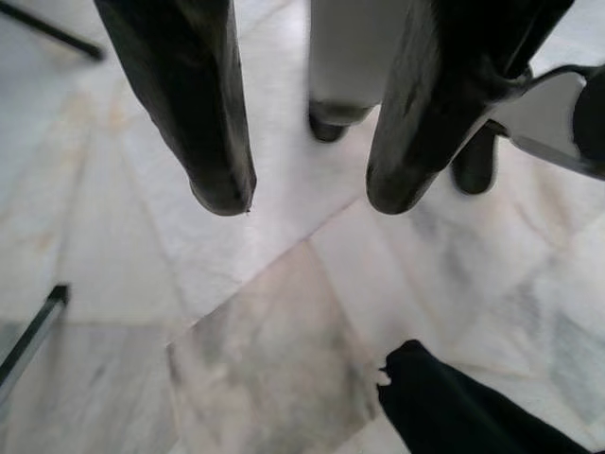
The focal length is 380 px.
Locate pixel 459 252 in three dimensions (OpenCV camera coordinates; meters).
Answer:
(0.254, 0.030, 0.609)

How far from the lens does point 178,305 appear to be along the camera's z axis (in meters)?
0.602

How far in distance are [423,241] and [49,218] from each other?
0.602 meters

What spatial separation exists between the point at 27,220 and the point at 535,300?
0.834 m

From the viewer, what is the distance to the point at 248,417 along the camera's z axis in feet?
1.997

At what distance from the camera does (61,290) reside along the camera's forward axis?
1.927 ft

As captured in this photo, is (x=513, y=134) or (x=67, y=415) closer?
(x=513, y=134)

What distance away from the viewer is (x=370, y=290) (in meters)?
0.608

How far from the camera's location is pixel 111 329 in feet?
1.960

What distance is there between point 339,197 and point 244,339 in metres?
0.275

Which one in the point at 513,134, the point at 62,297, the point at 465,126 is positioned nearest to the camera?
the point at 465,126

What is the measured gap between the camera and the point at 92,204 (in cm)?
59.9

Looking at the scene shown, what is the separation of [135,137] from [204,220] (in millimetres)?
175

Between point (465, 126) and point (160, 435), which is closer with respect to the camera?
point (465, 126)

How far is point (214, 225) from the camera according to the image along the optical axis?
0.602 meters

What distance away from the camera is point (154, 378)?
0.601 meters

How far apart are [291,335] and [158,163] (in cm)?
35.1

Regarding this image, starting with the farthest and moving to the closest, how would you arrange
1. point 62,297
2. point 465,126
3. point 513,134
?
point 62,297
point 513,134
point 465,126

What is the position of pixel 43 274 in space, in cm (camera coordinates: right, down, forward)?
(-41.7, 6.6, 59.5)

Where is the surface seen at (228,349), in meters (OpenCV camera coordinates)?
(-0.121, 0.187, 0.605)

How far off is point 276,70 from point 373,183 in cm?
56.0

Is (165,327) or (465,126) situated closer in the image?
(465,126)

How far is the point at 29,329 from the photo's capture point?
1.703 feet
